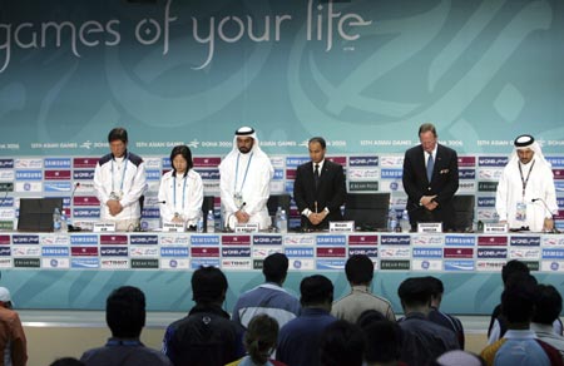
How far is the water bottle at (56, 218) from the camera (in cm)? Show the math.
Opposite edges: (57, 207), (57, 231)
Actual size parallel to the image plane ≈ 23.6 cm
Size in the image = 231 − 207 = 24 px
Focal length ≈ 1620 px
Depth = focal length × actual size ÷ size in the image = 1620 × 23.6 ÷ 24 = 1593.0 cm
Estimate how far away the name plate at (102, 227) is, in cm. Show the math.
Opposite edges: (92, 227), (115, 227)
Actual size parallel to the image plane ≈ 20.6 cm
Size in the image = 115 − 92 = 23 px
Depth = focal length × actual size ÷ size in the image = 1620 × 20.6 ÷ 23 = 1451.0 cm
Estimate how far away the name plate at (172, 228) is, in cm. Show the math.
Opposite edges: (161, 227), (185, 228)
Actual size parallel to the image plane ≈ 21.3 cm
Size in the image = √((185 − 161)² + (228 − 227)²) = 24 px
Depth = focal length × actual size ÷ size in the image = 1620 × 21.3 ÷ 24 = 1437.8 cm
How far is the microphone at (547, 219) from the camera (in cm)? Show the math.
Opposite edges: (540, 198), (555, 232)
Actual size parallel to the image plane ≈ 36.9 cm
Size in the image = √((555 − 540)² + (232 − 198)²) = 37 px
Depth = focal length × actual size ÷ size in the image = 1620 × 36.9 ÷ 37 = 1615.6 cm
